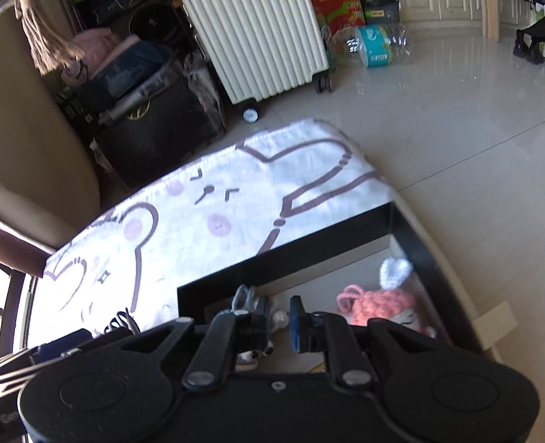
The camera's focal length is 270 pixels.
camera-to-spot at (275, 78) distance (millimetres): 760
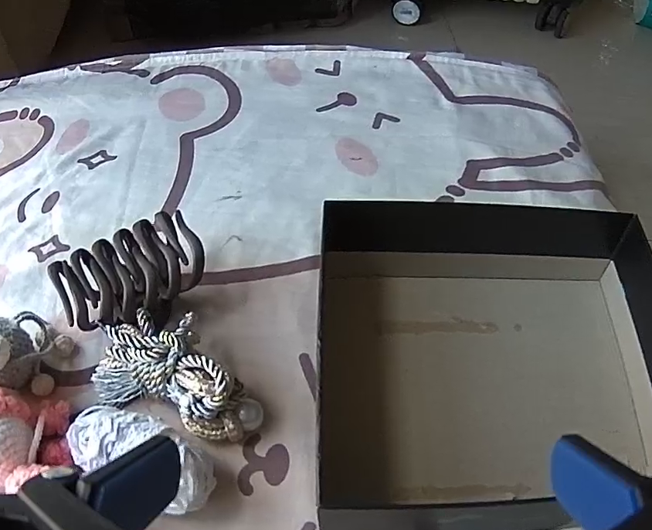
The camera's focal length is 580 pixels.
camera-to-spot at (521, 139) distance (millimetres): 473
